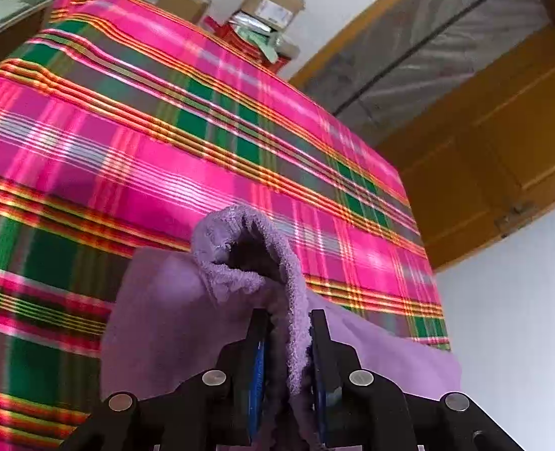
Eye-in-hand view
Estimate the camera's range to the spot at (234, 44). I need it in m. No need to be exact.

I'd say 0.97 m.

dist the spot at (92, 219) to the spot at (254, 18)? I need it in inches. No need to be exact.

It comes to 43 in.

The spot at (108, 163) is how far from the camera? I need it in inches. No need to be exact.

9 in, roughly.

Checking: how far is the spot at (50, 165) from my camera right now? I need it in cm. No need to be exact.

It's 20 cm away.

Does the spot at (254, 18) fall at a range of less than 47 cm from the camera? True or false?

false

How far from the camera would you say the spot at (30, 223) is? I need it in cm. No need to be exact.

Close to 17 cm.

